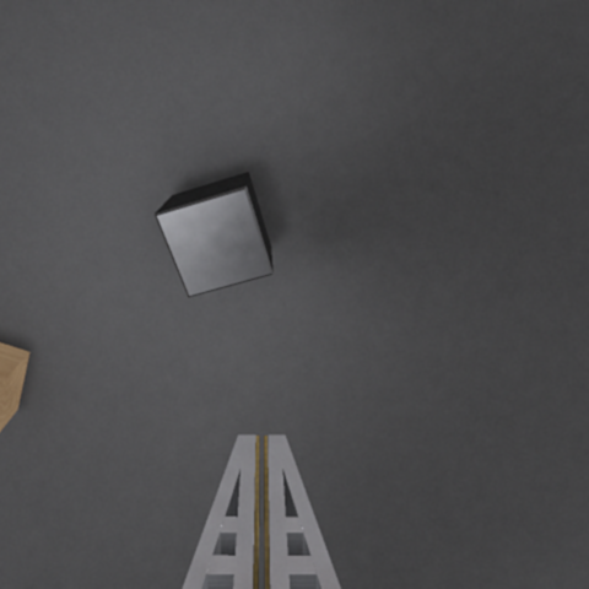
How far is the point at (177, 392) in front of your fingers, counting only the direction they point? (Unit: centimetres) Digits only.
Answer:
9.7
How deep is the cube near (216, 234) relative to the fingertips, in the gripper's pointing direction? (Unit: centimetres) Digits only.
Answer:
6.7
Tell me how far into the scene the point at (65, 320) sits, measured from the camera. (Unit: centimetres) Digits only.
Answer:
19.6
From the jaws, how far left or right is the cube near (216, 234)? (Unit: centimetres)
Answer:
left by 1.6
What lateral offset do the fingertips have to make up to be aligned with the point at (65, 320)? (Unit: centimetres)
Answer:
left by 9.1
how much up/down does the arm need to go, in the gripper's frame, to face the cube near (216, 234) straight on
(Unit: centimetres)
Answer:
up by 3.1
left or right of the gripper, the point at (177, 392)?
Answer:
left
